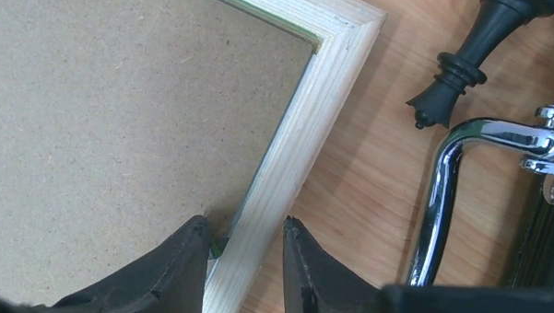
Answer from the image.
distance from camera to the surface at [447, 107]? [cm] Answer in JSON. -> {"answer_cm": 13.6}
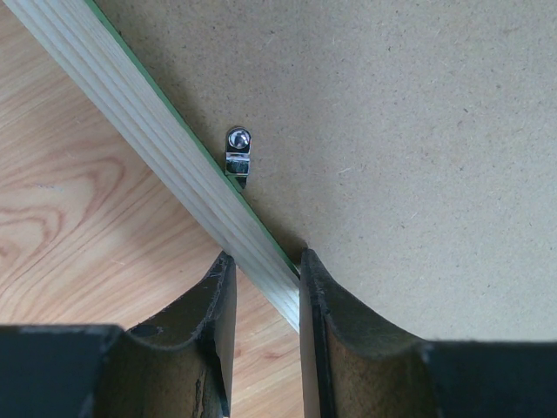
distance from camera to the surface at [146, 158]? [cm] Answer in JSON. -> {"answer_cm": 11.6}
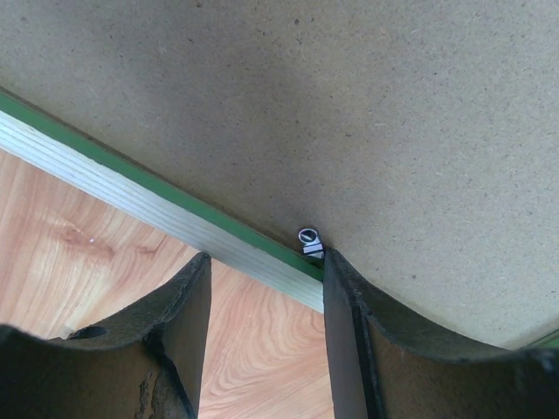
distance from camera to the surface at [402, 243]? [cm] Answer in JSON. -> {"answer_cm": 14.2}
